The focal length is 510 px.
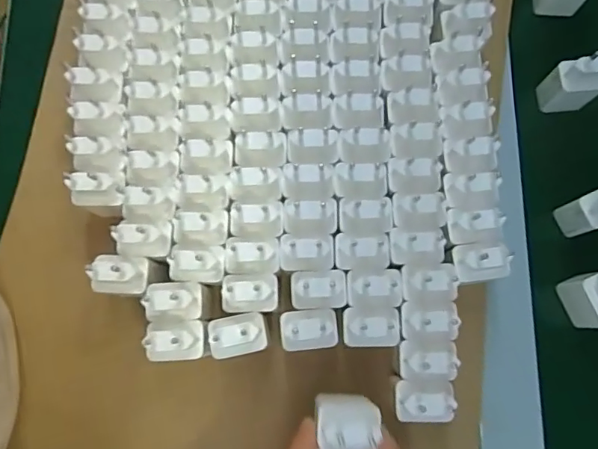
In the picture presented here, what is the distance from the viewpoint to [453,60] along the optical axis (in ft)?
1.27

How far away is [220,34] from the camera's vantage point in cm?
40.1

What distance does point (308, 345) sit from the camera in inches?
14.22

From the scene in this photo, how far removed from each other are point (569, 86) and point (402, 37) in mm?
147

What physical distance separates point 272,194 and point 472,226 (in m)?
0.15

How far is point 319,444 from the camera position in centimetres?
32.1

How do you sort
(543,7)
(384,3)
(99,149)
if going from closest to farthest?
(99,149), (384,3), (543,7)

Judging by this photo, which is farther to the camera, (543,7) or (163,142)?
(543,7)

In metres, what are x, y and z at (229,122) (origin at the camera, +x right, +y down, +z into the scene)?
(-0.054, -0.079, 0.394)

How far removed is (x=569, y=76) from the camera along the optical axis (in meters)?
0.41

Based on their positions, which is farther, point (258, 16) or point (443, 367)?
point (258, 16)

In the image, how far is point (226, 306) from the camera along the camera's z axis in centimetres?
37.1

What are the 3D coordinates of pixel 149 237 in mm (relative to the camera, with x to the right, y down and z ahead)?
(-104, 9, 358)

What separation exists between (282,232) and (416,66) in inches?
6.32

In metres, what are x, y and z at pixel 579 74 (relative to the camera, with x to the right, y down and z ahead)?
(0.225, -0.120, 0.403)

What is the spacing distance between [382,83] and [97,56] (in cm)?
21.9

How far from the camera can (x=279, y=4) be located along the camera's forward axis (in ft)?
1.33

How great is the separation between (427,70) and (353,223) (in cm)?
12.8

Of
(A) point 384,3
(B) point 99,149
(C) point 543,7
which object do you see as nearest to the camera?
(B) point 99,149

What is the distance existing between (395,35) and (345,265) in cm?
18.1

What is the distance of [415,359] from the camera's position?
340 mm

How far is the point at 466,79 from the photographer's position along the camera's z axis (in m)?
0.38

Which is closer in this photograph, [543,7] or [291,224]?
[291,224]
